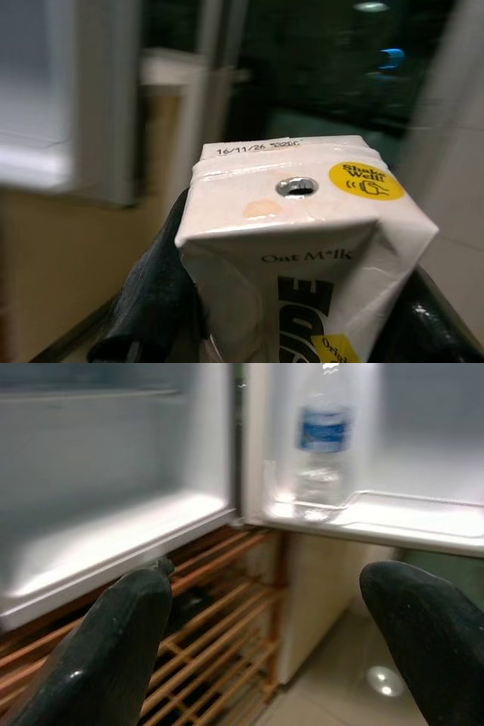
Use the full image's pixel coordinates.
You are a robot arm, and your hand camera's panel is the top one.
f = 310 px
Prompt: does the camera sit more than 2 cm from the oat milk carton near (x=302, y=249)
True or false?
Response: true

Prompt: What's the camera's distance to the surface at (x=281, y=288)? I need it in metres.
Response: 0.061 m

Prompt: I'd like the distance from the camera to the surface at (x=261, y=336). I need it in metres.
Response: 0.068 m

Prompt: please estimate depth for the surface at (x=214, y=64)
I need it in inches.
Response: 34.7 in

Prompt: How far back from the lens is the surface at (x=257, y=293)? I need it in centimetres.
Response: 6.1 cm

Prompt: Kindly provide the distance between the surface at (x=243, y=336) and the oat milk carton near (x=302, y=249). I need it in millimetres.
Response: 27 mm

